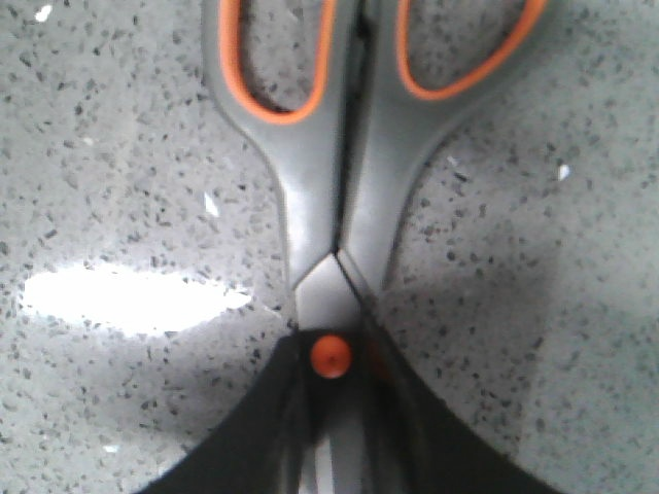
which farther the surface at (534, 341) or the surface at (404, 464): the surface at (534, 341)
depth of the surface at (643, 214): 12.7 cm
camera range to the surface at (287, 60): 11.6 cm
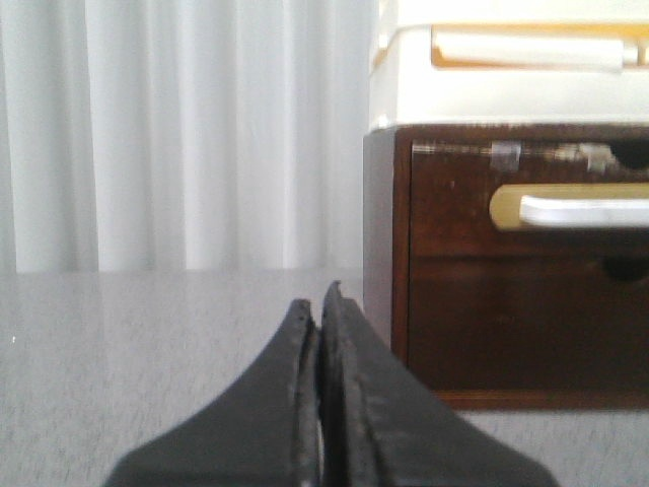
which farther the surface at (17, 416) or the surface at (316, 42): the surface at (316, 42)
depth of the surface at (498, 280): 36.5 cm
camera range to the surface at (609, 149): 35.2 cm
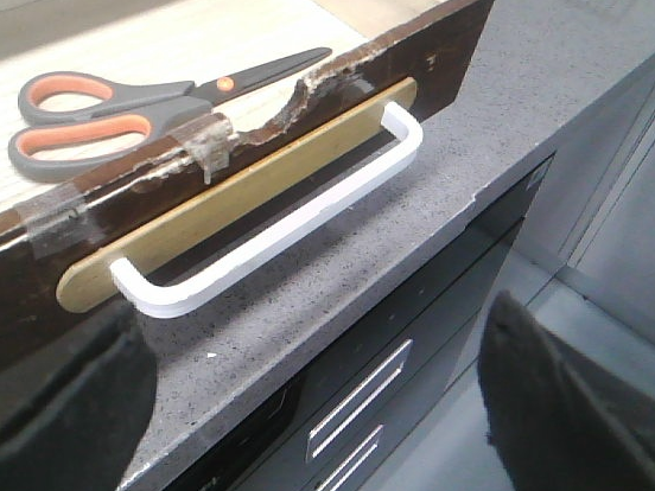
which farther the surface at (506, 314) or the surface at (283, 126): the surface at (283, 126)
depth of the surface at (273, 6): 38.8 cm
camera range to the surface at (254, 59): 35.3 cm
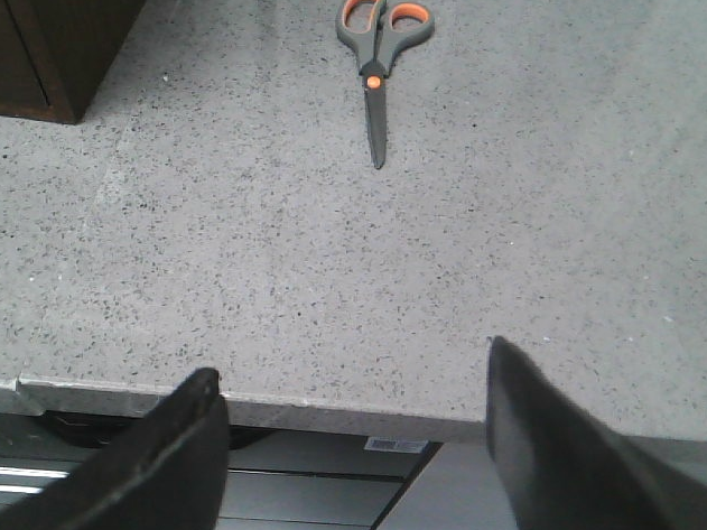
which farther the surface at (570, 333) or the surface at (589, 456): the surface at (570, 333)
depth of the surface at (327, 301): 30.2 cm
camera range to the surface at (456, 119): 39.8 cm
